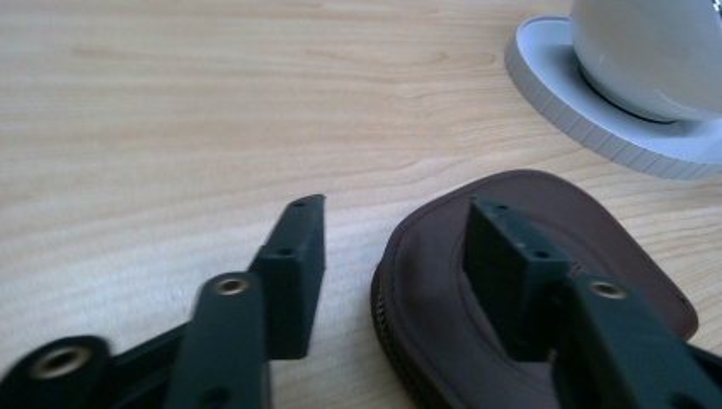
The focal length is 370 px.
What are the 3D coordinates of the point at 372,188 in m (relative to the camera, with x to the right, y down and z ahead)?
(0.005, -0.008, 0.170)

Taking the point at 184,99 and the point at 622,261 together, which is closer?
the point at 622,261

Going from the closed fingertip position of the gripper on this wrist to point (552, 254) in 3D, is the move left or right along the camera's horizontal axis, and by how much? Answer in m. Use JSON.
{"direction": "right", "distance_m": 0.028}

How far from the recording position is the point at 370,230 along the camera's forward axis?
156 millimetres

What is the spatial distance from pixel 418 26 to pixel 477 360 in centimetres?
24.3

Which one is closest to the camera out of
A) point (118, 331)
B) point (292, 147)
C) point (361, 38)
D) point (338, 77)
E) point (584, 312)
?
point (584, 312)

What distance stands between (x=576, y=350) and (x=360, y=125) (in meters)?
0.151

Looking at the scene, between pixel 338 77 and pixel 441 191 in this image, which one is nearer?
pixel 441 191

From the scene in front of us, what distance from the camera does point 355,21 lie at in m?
0.258

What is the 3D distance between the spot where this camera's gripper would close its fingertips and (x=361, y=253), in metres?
0.038

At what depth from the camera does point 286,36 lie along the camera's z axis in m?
0.228

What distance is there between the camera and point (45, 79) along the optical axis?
0.165 metres

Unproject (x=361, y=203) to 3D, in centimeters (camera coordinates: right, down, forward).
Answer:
(0.0, -0.1, 16.3)

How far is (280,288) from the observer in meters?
0.074

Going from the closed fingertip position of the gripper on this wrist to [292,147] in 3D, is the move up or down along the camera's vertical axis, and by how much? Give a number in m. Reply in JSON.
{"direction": "up", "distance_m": 0.034}

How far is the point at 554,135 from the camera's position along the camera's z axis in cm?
22.7

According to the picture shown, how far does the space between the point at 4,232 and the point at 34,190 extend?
0.060 feet

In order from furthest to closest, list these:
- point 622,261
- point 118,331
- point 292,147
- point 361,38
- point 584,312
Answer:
point 361,38 > point 292,147 > point 622,261 > point 118,331 > point 584,312

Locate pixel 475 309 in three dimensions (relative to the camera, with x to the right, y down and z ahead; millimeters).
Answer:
(36, 33, 116)

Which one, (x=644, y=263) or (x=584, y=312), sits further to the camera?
(x=644, y=263)

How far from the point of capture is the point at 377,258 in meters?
0.149

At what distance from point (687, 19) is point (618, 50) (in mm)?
32

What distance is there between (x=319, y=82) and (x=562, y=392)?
18.4 cm

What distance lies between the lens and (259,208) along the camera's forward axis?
15.0 centimetres

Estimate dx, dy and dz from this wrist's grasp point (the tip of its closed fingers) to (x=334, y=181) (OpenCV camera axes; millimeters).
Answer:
(-22, -18, 54)

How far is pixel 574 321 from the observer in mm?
65

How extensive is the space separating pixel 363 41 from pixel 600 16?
0.138 meters
